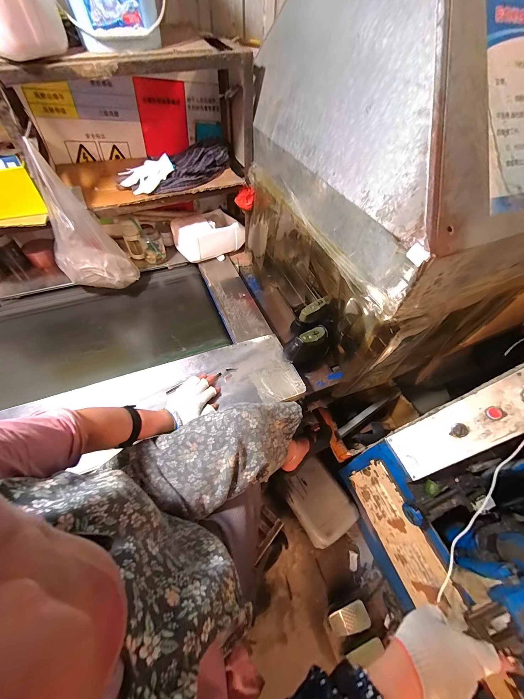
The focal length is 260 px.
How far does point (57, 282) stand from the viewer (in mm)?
951

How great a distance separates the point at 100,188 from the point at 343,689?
1.249 m

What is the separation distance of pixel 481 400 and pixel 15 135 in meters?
1.310

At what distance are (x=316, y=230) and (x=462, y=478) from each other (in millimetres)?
823

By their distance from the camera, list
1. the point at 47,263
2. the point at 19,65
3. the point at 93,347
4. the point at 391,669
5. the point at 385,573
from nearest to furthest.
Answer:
the point at 391,669 < the point at 19,65 < the point at 93,347 < the point at 47,263 < the point at 385,573

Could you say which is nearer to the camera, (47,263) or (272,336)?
(272,336)

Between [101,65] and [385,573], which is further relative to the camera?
[385,573]

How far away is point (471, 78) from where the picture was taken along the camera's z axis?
1.287 feet

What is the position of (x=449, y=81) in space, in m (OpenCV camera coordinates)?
(0.274, -0.392, 0.384)

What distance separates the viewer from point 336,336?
82.8 centimetres

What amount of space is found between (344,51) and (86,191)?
2.617ft

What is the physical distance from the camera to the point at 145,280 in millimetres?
1005

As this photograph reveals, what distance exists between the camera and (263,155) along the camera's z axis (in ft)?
2.603

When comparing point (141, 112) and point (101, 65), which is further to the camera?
point (141, 112)

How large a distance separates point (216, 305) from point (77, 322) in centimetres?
46.4

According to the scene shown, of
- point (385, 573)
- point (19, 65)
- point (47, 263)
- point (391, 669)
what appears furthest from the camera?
point (385, 573)

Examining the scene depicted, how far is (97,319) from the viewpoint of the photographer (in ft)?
2.902

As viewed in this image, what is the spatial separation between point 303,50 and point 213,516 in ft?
3.367

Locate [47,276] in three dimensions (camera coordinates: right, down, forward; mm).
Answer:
(-794, -271, 971)

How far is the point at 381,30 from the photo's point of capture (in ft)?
1.459

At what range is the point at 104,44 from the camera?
59.6 cm

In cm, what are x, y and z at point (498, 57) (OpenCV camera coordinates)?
(35.9, -44.2, 39.8)

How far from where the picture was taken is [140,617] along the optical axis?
0.704ft
